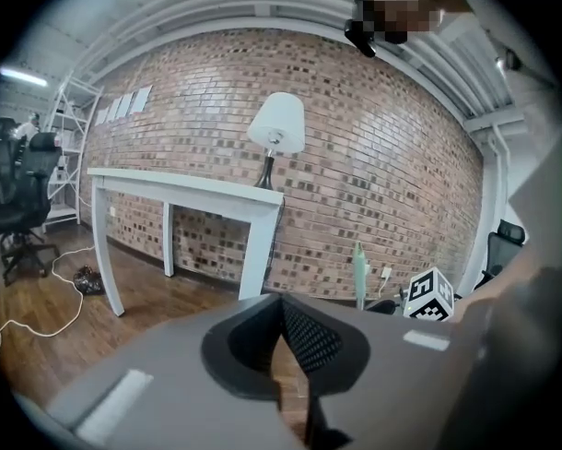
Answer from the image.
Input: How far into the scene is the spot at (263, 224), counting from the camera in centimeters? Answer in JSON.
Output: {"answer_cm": 29}
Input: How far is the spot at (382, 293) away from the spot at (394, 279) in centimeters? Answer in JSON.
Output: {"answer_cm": 17}
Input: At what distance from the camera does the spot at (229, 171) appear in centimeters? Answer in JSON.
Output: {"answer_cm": 84}
